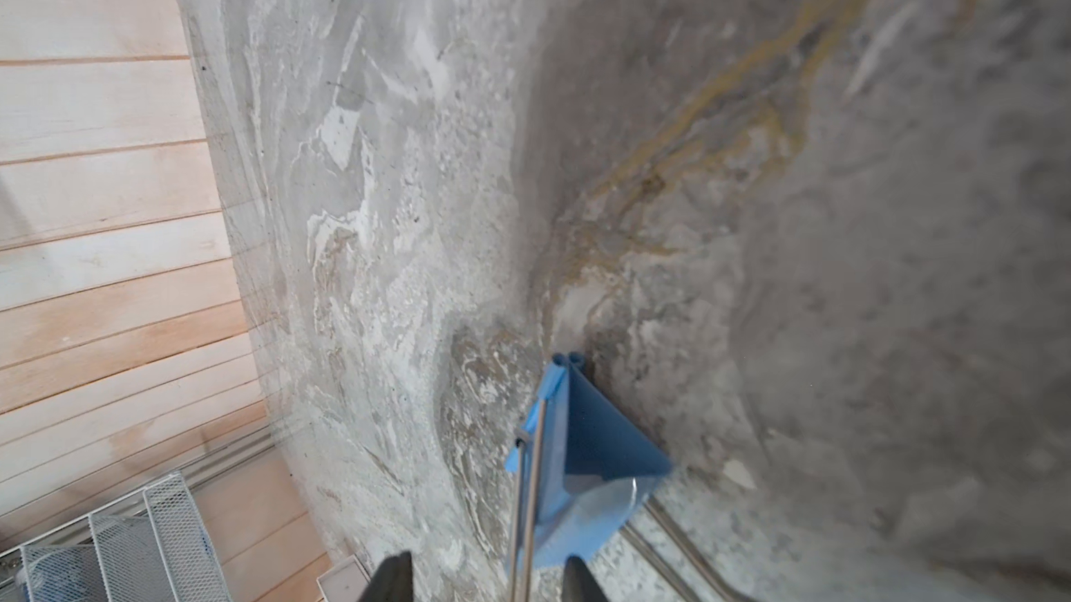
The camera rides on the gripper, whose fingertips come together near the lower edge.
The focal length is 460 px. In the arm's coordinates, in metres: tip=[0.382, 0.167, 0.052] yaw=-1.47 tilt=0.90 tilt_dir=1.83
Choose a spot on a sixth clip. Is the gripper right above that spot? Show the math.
Sixth clip: at (596, 437)
Where the gripper would land: (552, 527)
Offset right in the image ≈ 0.000 m
Offset up in the image ≈ 0.019 m
Image right, in the arm's axes = (cos(yaw), sin(yaw)) = (cos(-1.47), sin(-1.47)) = (0.101, -0.995)
Image up, in the arm's axes = (-sin(yaw), cos(yaw)) = (0.995, 0.101)
Move = offset right × image right + offset up × image up = 0.000 × (0.101, -0.995) + 0.019 × (0.995, 0.101) = (0.019, 0.002) m
New position = tip + move = (0.382, 0.167) + (0.019, 0.002) = (0.401, 0.169) m
Distance to move = √(0.019² + 0.002²) = 0.019 m
Lined up (within 0.02 m)? 0.019 < 0.02, so yes
